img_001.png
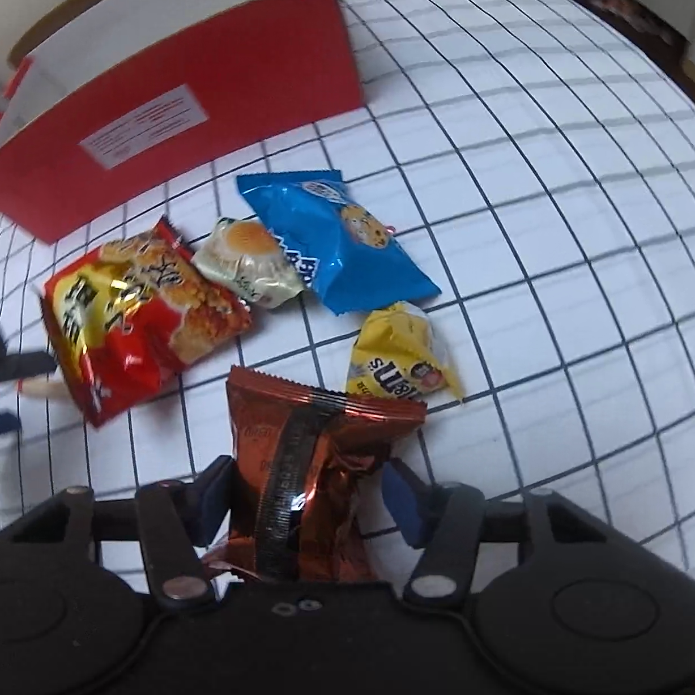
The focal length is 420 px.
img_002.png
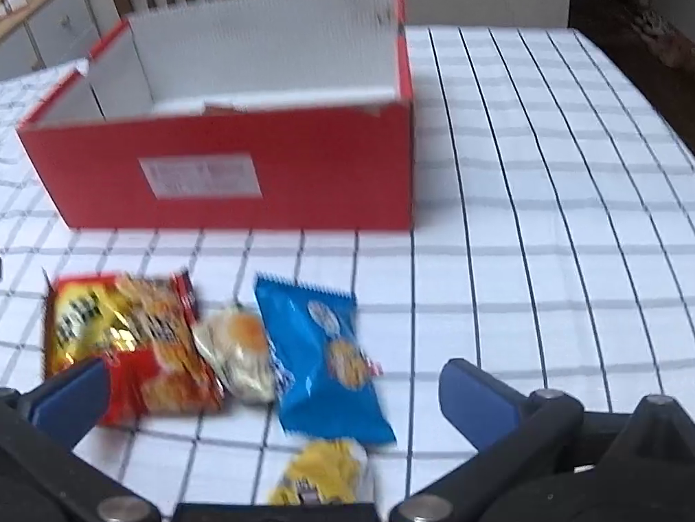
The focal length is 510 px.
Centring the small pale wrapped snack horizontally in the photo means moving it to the right.
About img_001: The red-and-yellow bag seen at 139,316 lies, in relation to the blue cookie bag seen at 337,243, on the left side of it in the image.
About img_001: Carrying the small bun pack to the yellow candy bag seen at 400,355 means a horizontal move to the right in the frame.
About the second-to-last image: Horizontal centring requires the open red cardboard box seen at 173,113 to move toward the right.
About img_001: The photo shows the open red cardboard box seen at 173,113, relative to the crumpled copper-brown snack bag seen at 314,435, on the left.
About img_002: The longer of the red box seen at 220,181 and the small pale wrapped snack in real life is the red box.
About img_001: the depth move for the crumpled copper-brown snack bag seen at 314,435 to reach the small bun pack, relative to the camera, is farther
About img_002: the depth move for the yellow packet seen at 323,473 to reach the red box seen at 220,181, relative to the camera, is farther
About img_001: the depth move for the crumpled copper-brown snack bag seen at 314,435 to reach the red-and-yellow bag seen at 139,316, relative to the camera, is farther
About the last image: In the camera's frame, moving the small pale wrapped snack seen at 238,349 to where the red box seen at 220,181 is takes 17 mm left, 98 mm up and 75 mm forward.
